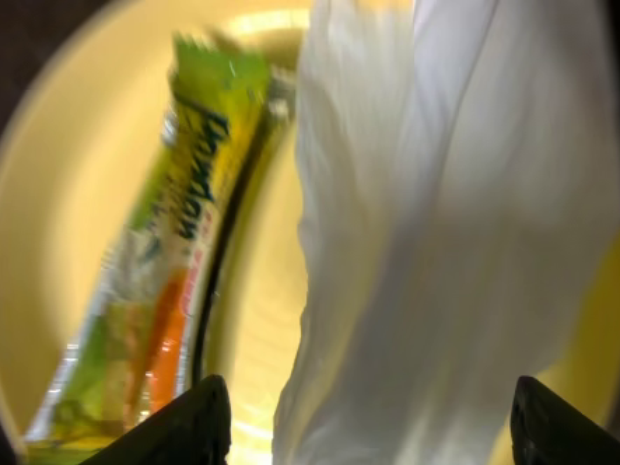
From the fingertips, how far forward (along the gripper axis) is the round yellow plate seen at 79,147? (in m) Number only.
0.070
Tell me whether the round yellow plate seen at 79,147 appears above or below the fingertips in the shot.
above
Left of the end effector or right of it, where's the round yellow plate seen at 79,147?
left
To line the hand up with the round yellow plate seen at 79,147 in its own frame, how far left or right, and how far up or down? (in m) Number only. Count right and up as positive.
(-0.090, 0.041)
